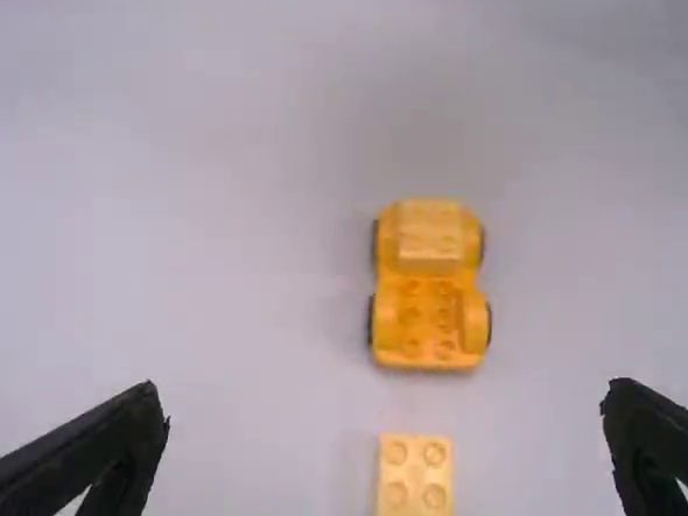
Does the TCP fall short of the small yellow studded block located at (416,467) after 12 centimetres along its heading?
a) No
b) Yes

a) No

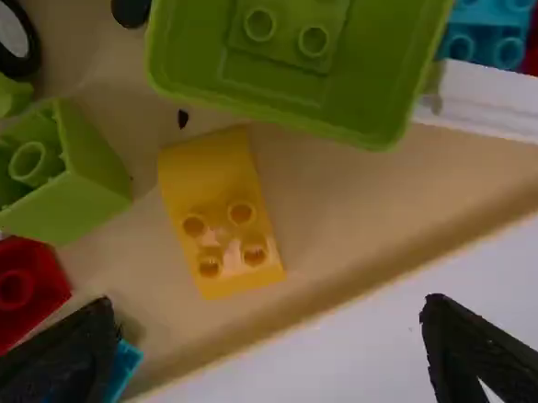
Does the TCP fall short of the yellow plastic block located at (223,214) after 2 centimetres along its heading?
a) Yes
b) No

a) Yes

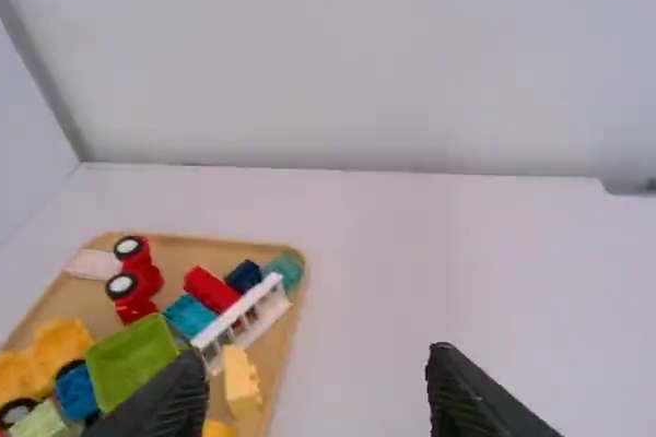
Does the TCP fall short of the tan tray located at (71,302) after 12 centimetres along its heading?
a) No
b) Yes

b) Yes

